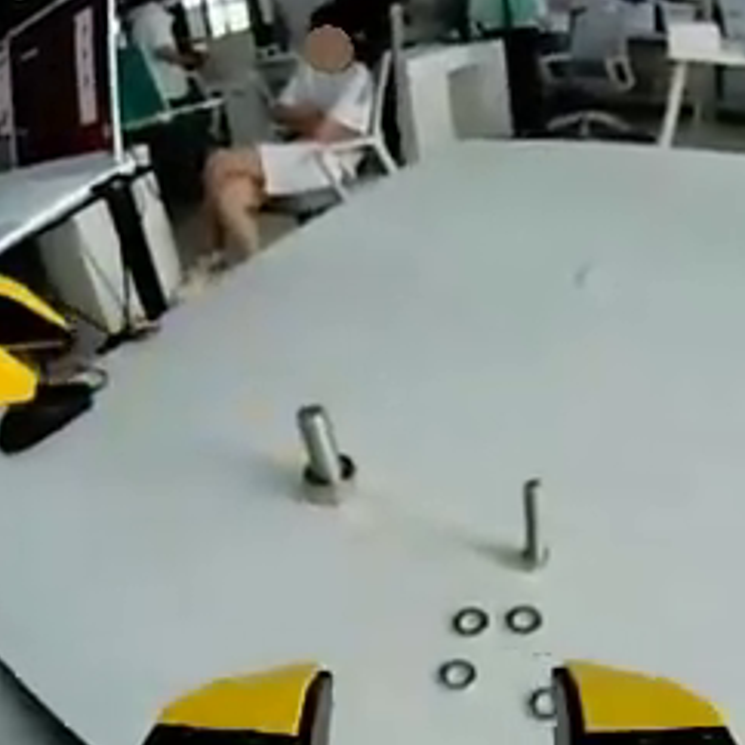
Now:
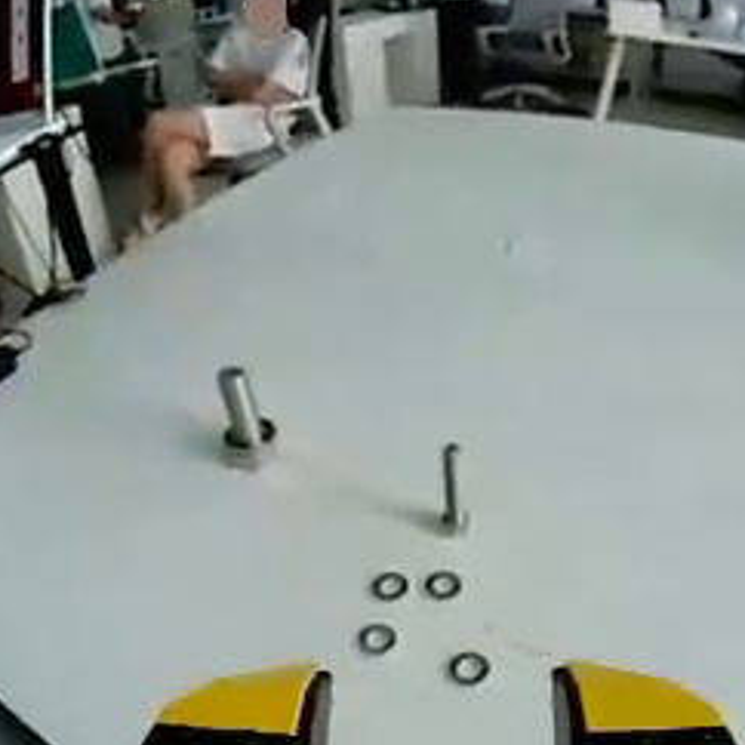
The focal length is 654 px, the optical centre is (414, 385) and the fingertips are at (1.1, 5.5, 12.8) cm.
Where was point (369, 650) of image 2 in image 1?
[449, 685]
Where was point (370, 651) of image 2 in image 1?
[450, 686]
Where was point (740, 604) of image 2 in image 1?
out of view
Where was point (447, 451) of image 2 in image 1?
[528, 486]
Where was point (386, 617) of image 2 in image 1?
[466, 652]
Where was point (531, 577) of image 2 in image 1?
[608, 607]
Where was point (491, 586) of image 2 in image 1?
[571, 620]
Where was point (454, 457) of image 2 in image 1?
[534, 491]
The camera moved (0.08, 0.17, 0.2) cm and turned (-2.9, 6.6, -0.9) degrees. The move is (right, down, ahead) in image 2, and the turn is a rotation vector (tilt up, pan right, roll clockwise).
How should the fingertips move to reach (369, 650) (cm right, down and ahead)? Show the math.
In image 1: (449, 685)
Lens distortion: too large to triangulate
Depth ~ 29.2 cm
Right of the camera ~ -2.2 cm
Down from the camera ~ 12.6 cm
From the fingertips = (right, down, depth) - fingertips = (-2.2, 12.6, 29.2) - (1.1, 5.5, 12.8) = (-3.3, 7.1, 16.4) cm
Would the fingertips close on that exact spot? no
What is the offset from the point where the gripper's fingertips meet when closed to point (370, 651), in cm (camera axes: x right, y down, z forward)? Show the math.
In image 1: (450, 686)
Lens distortion: too large to triangulate
Depth ~ 29.2 cm
Right of the camera ~ -2.1 cm
Down from the camera ~ 12.6 cm
From the fingertips = (right, down, depth) - fingertips = (-2.1, 12.6, 29.2) - (1.1, 5.5, 12.8) = (-3.2, 7.1, 16.4) cm
Would the fingertips close on that exact spot? no
